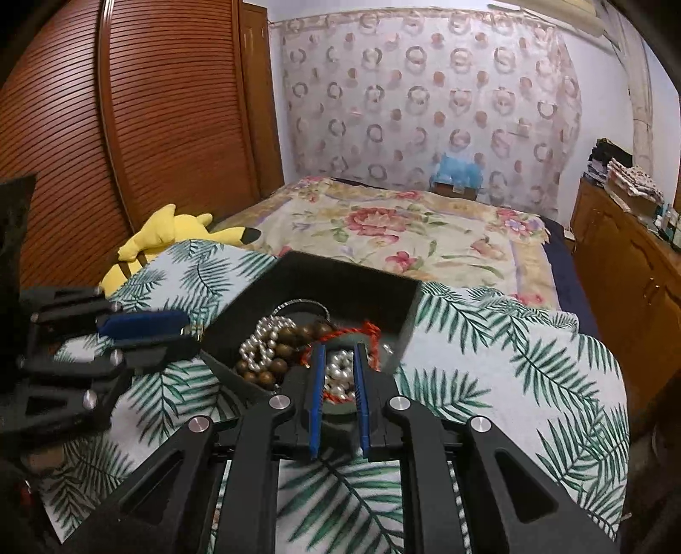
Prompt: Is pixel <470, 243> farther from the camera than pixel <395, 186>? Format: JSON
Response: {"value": false}

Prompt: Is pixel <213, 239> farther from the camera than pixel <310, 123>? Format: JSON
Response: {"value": false}

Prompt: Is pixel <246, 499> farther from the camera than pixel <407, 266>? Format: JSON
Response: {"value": false}

